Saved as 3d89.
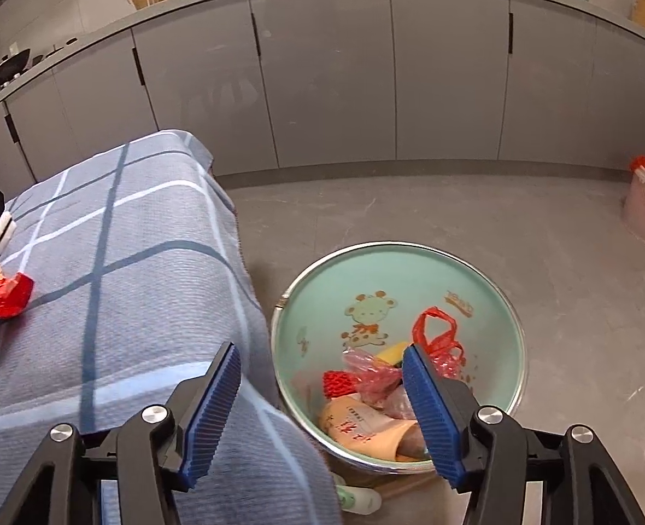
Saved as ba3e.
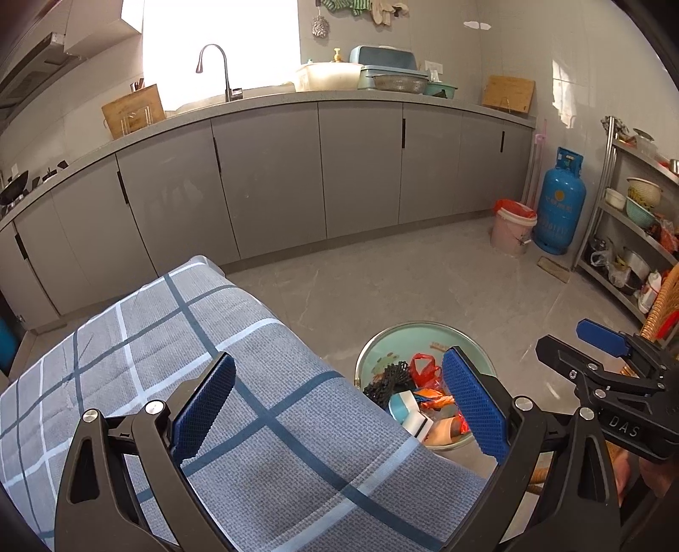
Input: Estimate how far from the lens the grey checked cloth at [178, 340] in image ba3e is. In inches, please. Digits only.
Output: 10.9
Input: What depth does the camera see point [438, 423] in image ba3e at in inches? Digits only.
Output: 13.0
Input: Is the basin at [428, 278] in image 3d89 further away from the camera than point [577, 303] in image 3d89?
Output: No
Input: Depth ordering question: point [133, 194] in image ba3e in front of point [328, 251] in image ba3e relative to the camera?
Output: Yes
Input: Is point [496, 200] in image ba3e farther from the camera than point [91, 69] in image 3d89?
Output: Yes
